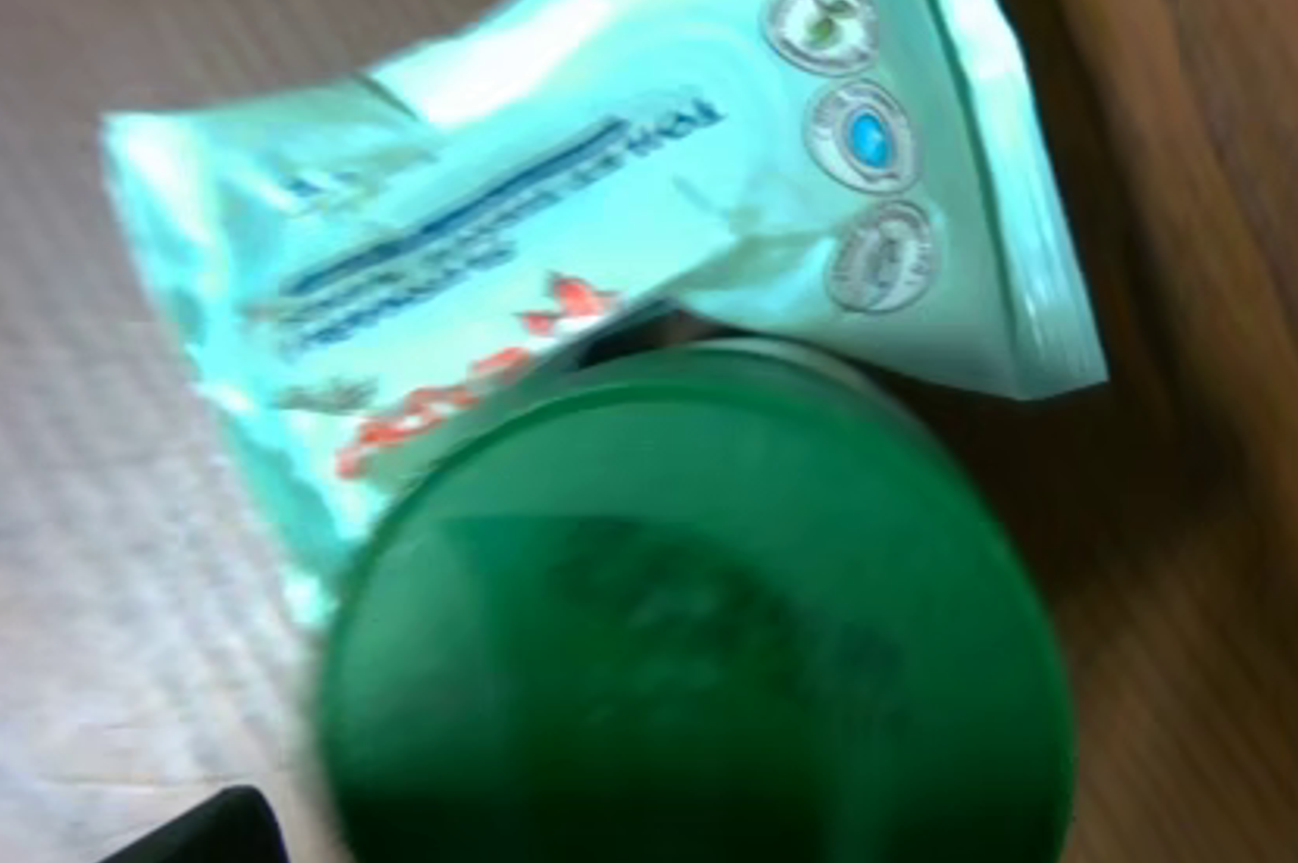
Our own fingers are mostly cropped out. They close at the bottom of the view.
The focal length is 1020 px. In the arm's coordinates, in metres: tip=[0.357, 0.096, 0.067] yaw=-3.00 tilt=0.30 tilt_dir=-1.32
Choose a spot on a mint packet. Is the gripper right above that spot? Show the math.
Mint packet: pixel (727, 136)
Going straight down, the gripper lands at: (767, 853)
Offset right in the picture ≈ -0.007 m
Offset up in the picture ≈ 0.073 m
Picture right, in the arm's axes = (cos(yaw), sin(yaw)) = (cos(-3.00), sin(-3.00)) = (-0.990, -0.141)
Picture up, in the arm's axes = (-sin(yaw), cos(yaw)) = (0.141, -0.990)
Move = offset right · picture right + offset up · picture up = -0.007 · (-0.990, -0.141) + 0.073 · (0.141, -0.990) = (0.017, -0.071) m
New position = tip + move = (0.357, 0.096) + (0.017, -0.071) = (0.374, 0.025) m
Length of the move = √(0.017² + (-0.071)²) = 0.073 m
Lined up (within 0.02 m)? 0.073 ≥ 0.02, so no
